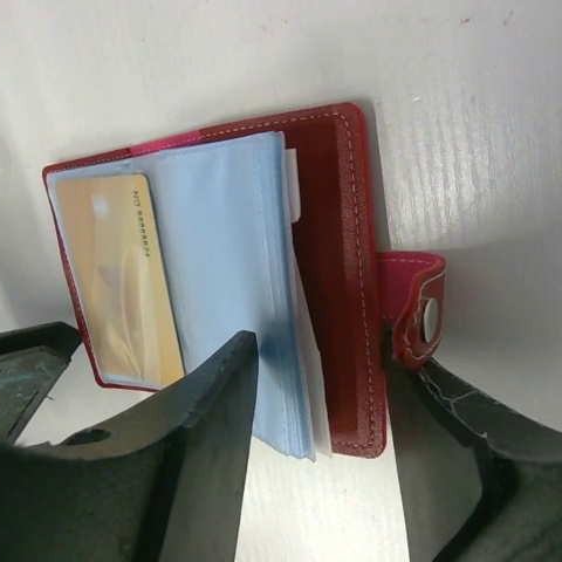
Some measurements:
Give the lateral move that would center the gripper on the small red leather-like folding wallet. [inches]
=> right: 0.6
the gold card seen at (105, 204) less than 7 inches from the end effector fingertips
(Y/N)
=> Y
